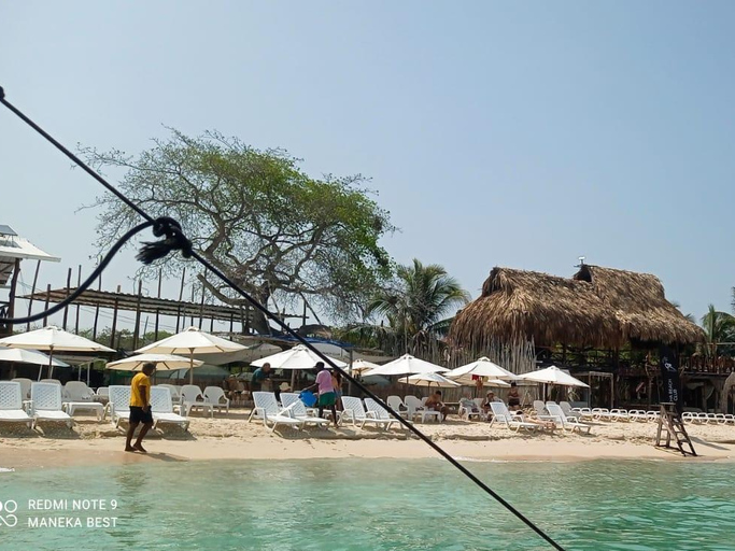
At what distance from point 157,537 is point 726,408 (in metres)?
24.7

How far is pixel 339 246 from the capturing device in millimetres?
26832

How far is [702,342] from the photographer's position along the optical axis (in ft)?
90.8

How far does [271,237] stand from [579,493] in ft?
57.2

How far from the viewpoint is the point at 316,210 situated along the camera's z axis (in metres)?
26.0

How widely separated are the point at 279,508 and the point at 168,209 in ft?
60.0

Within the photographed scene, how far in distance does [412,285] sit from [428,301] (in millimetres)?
999

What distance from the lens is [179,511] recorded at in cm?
773

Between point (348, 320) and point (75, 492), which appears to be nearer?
point (75, 492)

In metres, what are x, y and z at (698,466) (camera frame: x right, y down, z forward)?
(5.99, 3.45, 13.74)

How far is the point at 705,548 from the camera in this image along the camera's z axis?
299 inches

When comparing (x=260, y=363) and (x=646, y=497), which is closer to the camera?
(x=646, y=497)

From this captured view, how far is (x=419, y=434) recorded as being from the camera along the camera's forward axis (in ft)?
12.5

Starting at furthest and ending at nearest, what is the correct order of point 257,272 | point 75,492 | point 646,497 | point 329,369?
1. point 257,272
2. point 329,369
3. point 646,497
4. point 75,492

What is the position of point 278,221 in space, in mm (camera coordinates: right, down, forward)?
(-3003, -1828, 25802)

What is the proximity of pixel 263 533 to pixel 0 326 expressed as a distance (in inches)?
627

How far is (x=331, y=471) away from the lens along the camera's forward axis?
426 inches

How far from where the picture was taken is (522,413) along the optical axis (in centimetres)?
1871

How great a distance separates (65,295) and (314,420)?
1240 cm

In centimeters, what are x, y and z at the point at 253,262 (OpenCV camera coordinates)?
(-382, -45, 2571)

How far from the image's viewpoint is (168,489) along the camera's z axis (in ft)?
28.7

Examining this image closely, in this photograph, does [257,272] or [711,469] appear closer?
[711,469]

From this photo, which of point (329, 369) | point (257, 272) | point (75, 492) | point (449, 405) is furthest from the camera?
point (257, 272)
